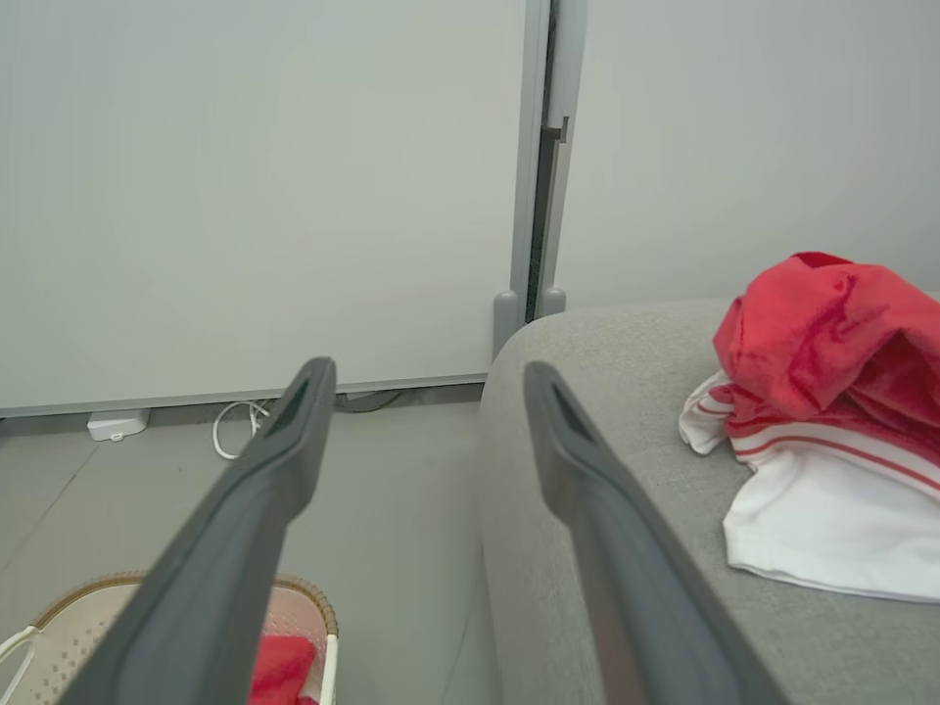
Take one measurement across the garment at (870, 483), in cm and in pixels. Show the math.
Actual size ≈ 15.2 cm
Opposite edges: (846, 591), (914, 287)
Apparent size = √((914 - 846)² + (591 - 287)²) = 312 px
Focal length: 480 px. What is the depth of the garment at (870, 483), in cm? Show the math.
Depth = focal length · actual size / apparent size = 480 · 15.2 / 312 = 23.4 cm
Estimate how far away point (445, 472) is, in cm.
77.7
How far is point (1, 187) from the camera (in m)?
0.63
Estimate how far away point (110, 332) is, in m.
0.76
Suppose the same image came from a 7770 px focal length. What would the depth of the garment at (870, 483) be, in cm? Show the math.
Depth = focal length · actual size / apparent size = 7770 · 15.2 / 312 = 378.5 cm
